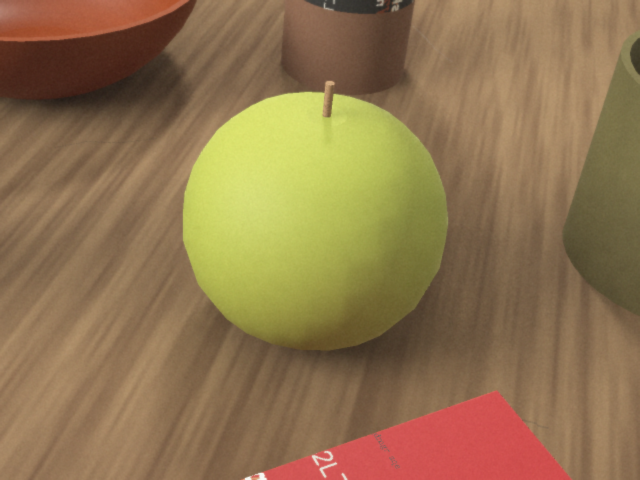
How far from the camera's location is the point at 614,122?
0.980ft

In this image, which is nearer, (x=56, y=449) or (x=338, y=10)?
(x=56, y=449)

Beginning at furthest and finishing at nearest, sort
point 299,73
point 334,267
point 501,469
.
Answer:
1. point 299,73
2. point 334,267
3. point 501,469

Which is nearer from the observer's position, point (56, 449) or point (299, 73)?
point (56, 449)

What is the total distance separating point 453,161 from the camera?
38.0 centimetres

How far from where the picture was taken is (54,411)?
0.256 metres

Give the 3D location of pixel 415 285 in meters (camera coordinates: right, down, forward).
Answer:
(0.027, 0.013, 0.256)

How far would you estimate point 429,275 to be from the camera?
0.854 feet

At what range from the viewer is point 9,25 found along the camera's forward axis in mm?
431

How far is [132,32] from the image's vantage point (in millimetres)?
349

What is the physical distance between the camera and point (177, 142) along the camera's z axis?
37.2 cm

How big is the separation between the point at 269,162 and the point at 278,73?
0.635ft

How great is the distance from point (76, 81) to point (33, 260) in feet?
0.288

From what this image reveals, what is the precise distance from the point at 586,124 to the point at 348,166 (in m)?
0.211

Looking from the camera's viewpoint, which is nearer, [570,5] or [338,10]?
[338,10]

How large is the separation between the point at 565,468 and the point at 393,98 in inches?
8.29

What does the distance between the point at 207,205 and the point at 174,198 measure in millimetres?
95

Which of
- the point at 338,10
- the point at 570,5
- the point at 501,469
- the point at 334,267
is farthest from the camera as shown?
the point at 570,5

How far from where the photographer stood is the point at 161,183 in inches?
13.70

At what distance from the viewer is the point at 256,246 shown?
0.240 metres

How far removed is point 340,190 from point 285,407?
7.0 cm

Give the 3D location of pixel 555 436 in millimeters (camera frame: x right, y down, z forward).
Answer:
(69, 58, 266)

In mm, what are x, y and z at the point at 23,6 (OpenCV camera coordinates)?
(-145, -114, 439)
